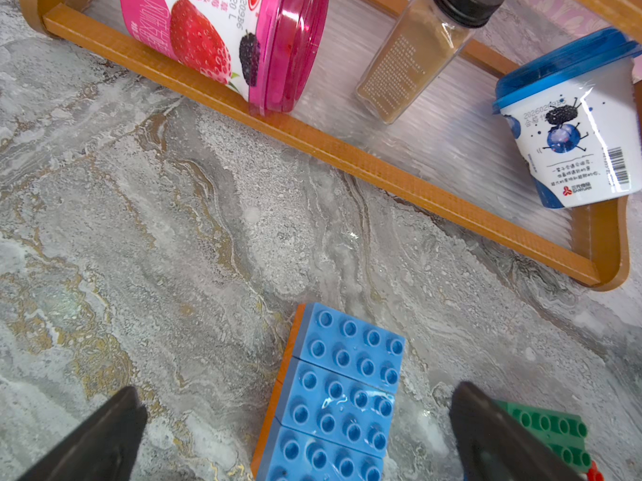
After going 0.04 metres forward, am I still short of the blue slab near column 334, row 406?
A) No
B) Yes
B
In tool terms, how much left/right and up/down until the tool tip points at the blue slab near column 334, row 406?
A) right 0.020 metres / up 0.081 metres
B) right 0.020 metres / down 0.081 metres
B
